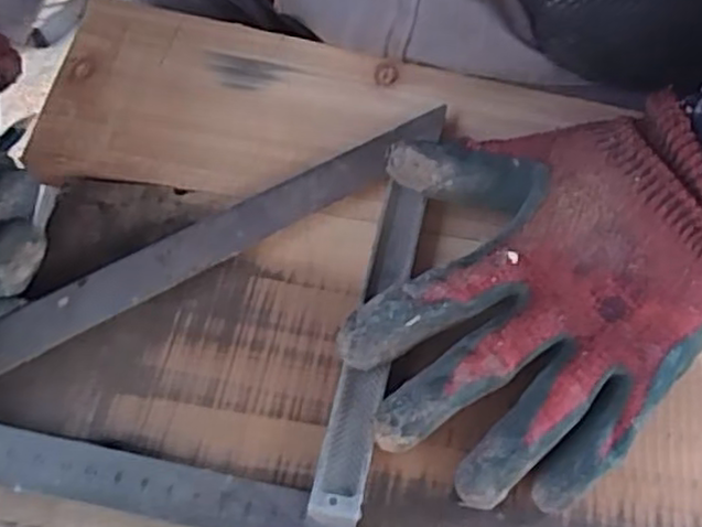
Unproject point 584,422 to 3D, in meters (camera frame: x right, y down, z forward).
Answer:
(0.091, 0.062, 0.283)

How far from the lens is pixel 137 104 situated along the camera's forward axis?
1.209 ft

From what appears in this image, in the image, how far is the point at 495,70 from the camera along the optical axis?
0.363m

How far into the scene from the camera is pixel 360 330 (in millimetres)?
295

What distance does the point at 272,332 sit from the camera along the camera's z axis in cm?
31.9

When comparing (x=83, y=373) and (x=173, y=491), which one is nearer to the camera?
(x=173, y=491)

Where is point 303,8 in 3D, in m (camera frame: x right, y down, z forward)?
(-0.022, -0.125, 0.375)

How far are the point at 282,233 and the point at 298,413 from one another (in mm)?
82

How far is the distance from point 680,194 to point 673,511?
12.6 cm

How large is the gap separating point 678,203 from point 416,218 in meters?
0.111

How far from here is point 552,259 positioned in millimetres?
292

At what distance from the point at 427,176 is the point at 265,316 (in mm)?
91

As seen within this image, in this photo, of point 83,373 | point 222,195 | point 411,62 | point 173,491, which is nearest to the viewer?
point 173,491

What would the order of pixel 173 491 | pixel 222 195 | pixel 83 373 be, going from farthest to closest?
pixel 222 195 > pixel 83 373 > pixel 173 491

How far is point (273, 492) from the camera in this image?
0.286 metres

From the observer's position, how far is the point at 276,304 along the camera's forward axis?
325 mm

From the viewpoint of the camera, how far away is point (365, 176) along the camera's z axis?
1.138ft

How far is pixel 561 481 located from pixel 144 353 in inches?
6.86

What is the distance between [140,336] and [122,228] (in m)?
0.052

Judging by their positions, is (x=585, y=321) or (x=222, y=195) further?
(x=222, y=195)

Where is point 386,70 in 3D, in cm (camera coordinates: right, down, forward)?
(1.9, -9.8, 38.3)

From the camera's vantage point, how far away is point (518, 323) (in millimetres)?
288

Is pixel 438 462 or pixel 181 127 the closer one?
pixel 438 462
